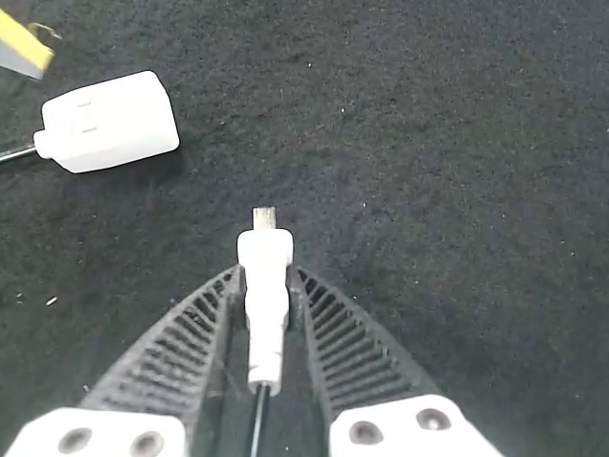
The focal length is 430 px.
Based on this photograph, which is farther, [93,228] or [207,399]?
[93,228]

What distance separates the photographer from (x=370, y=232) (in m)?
0.186

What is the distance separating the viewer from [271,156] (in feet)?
0.636

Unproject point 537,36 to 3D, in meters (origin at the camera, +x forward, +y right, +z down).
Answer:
(0.211, 0.112, -0.092)

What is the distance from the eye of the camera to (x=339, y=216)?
0.188 m

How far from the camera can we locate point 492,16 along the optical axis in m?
0.213

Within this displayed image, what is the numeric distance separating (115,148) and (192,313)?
102mm

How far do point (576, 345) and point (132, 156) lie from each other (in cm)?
19.7

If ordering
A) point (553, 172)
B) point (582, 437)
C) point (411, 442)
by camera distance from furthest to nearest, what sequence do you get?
point (553, 172)
point (582, 437)
point (411, 442)

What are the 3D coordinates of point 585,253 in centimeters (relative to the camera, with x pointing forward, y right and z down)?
(18.5, 11.8, 1.0)

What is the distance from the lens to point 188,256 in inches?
7.21

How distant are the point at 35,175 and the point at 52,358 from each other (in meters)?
0.079

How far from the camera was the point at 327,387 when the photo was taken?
8.7cm

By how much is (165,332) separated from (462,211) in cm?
13.9

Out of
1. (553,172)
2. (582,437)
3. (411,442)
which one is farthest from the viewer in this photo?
(553,172)

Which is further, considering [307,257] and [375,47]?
[375,47]

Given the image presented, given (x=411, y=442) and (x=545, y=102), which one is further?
(x=545, y=102)

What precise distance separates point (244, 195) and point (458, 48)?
0.124 m

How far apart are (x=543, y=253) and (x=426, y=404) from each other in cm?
13.2

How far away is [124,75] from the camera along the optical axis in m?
0.202

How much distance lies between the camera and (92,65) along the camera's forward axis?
203 mm

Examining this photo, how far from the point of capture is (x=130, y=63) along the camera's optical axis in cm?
20.4

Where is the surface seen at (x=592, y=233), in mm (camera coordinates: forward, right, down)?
(187, 122, 2)
